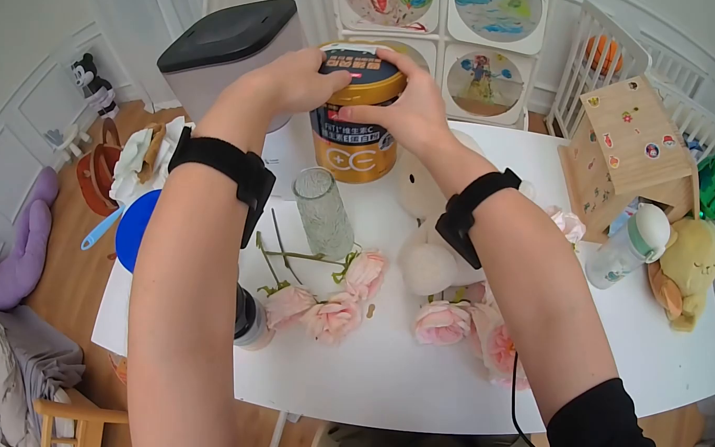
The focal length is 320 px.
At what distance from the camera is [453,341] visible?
16.47 inches

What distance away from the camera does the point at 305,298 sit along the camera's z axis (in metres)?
0.434

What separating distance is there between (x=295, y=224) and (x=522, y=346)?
425mm

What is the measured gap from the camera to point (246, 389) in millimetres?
412

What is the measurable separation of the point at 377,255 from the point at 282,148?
0.220 m

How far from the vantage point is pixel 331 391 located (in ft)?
1.296

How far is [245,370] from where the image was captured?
16.79 inches

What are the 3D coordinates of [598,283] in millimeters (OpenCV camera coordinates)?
(413, 94, 427)

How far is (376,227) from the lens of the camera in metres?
0.528

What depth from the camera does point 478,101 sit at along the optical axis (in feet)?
5.184

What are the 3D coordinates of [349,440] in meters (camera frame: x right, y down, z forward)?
(-0.013, 0.414, 0.515)

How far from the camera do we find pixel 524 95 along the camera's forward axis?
1400 mm

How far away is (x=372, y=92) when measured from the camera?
1.099 feet

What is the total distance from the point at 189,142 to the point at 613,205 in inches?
22.63

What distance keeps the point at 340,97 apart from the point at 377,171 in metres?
0.153

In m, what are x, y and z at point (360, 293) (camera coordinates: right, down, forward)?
(0.005, 0.096, 0.439)
